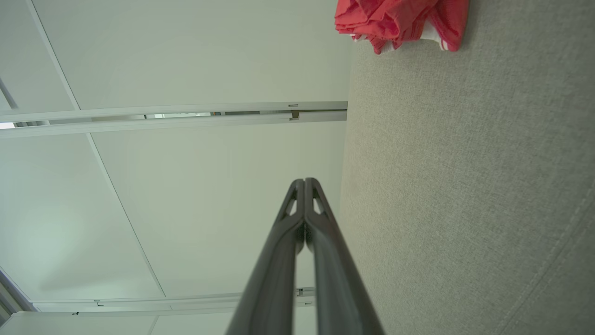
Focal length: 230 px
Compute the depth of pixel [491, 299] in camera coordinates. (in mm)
Approx. 182 mm.

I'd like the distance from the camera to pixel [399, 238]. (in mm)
Approx. 297 mm.

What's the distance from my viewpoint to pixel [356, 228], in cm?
Approx. 46.5 cm.

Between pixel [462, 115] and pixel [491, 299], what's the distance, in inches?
Approx. 6.1 in.

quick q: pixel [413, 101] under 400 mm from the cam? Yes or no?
Yes.

